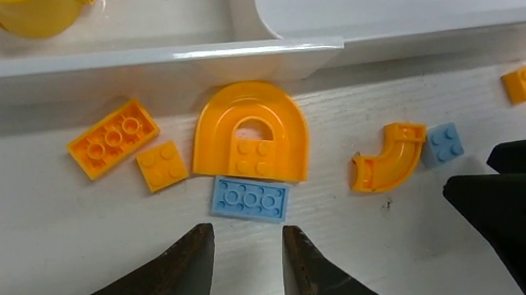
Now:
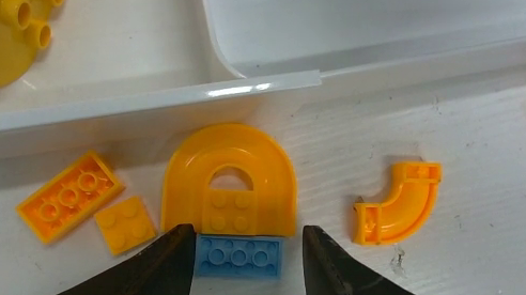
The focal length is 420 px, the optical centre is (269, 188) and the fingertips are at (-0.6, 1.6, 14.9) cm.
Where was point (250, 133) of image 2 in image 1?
[272, 90]
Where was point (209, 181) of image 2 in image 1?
[235, 130]
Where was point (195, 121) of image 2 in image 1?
[226, 76]
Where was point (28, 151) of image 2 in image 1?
[79, 95]
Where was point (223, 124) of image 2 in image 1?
[250, 81]
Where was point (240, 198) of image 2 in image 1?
[261, 146]
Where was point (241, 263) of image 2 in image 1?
[252, 205]
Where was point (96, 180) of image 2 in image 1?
[138, 124]
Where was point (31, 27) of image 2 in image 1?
out of view
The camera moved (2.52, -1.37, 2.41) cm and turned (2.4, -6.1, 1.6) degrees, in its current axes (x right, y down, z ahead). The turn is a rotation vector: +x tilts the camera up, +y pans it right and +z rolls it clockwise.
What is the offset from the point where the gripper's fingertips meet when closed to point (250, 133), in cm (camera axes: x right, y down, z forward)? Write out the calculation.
Match in image 1: (272, 90)
Lens distortion: small
Without the rotation = (272, 90) rotated by (-2.4, 6.1, -1.6) degrees = (314, 107)
Shift in x = 314 - 250 = 64 px
Pixels from centre = 314 - 269 = 45 px
Depth = (focal length * move right - pixels from centre * move ahead) / shift = (420 * 2.52 - 45 * 2.41) / 64 = (1058.4 - 108.45) / 64 = 949.95 / 64 = 14.8 cm
Right of the camera = (x - centre x) * depth / focal length = (250 - 269) * 14.8 / 420 = -0.7 cm
Down from the camera = (y - centre y) * depth / focal length = (133 - 188) * 14.8 / 420 = -1.9 cm
Offset = (right, down, depth) - fingertips = (-0.7, -1.9, 14.8) - (-0.6, 1.6, 14.9) = (-0.1, -3.5, -0.1) cm
Would closing now pinch that exact spot? no
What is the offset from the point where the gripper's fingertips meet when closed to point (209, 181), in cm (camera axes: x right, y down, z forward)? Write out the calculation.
Match in image 1: (235, 130)
Lens distortion: small
Without the rotation = (235, 130) rotated by (-2.4, 6.1, -1.6) degrees = (279, 148)
Shift in x = 279 - 209 = 70 px
Pixels from centre = 279 - 269 = 10 px
Depth = (focal length * move right - pixels from centre * move ahead) / shift = (420 * 2.52 - 10 * 2.41) / 70 = (1058.4 - 24.1) / 70 = 1034.3 / 70 = 14.8 cm
Right of the camera = (x - centre x) * depth / focal length = (209 - 269) * 14.8 / 420 = -2.1 cm
Down from the camera = (y - centre y) * depth / focal length = (181 - 188) * 14.8 / 420 = -0.2 cm
Offset = (right, down, depth) - fingertips = (-2.1, -0.2, 14.8) - (-0.6, 1.6, 14.9) = (-1.5, -1.8, -0.1) cm
Would closing now pinch that exact spot? maybe
